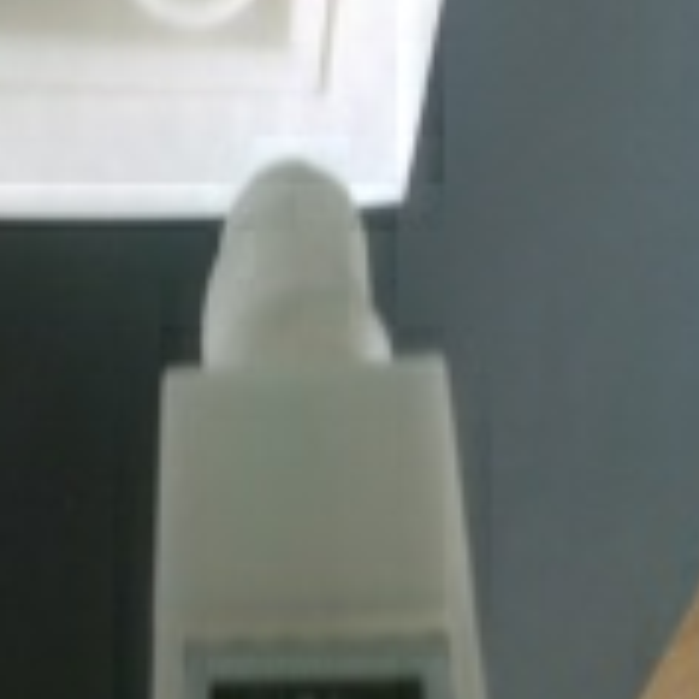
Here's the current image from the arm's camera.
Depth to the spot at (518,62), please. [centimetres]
about 21.6 centimetres

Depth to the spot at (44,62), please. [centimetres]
about 16.7 centimetres

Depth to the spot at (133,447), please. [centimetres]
about 25.7 centimetres

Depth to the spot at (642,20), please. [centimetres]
about 21.5 centimetres

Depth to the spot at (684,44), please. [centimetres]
about 22.1 centimetres

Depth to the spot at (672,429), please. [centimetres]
about 28.9 centimetres

